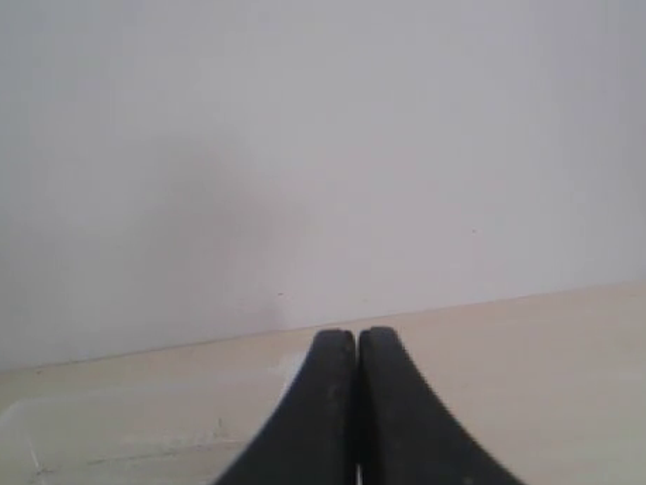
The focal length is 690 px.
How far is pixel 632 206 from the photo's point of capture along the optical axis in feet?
2.255

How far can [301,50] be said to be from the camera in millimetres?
647

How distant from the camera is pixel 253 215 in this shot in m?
0.711

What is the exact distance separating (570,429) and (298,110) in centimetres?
36.7

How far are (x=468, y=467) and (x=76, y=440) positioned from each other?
0.556 meters

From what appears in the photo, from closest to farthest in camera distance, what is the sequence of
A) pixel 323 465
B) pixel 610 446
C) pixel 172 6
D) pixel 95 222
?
pixel 323 465 → pixel 610 446 → pixel 172 6 → pixel 95 222

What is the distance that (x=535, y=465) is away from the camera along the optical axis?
482 mm

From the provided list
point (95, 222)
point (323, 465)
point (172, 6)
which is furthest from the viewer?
point (95, 222)

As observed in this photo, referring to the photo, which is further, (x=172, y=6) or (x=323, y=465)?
(x=172, y=6)

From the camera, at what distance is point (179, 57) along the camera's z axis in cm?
65.6

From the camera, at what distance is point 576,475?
0.467 meters

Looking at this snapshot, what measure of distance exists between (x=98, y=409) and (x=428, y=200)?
1.162 ft

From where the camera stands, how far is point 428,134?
67.1 centimetres

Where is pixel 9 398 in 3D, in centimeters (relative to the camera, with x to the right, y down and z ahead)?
(-31.2, 15.4, 72.4)

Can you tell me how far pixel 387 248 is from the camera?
718mm

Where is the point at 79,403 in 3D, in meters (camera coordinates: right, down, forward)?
(-0.189, 0.124, 0.563)

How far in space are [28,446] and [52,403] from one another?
4.1cm

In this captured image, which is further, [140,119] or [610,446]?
[140,119]

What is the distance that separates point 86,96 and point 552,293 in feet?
1.667

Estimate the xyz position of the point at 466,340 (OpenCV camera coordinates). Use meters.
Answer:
(0.136, 0.092, 0.665)

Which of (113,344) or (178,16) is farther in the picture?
(113,344)

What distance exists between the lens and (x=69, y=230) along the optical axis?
0.728 m

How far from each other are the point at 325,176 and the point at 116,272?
24.4cm
